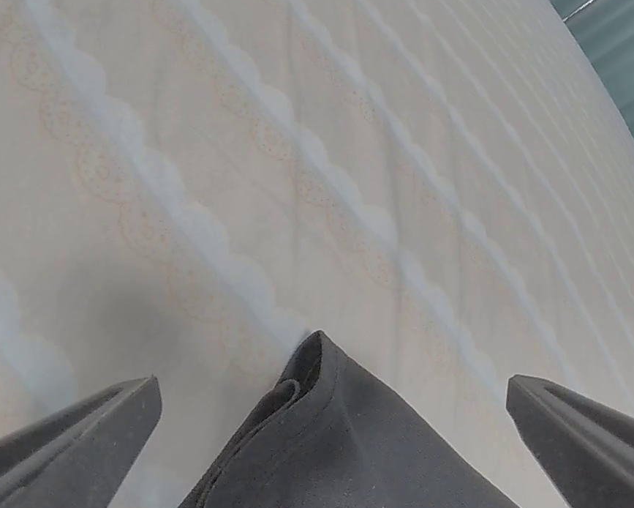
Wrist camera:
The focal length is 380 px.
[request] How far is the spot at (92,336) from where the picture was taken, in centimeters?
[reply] It's roughly 12.0 cm from the lens.
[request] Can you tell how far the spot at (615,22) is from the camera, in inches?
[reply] 36.5 in.
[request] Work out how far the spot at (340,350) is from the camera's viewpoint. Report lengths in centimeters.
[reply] About 16.6 cm from the camera.
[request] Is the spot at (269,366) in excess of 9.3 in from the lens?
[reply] Nope.
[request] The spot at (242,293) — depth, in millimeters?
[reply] Roughly 155 mm.
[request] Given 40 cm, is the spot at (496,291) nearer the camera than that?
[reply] Yep.
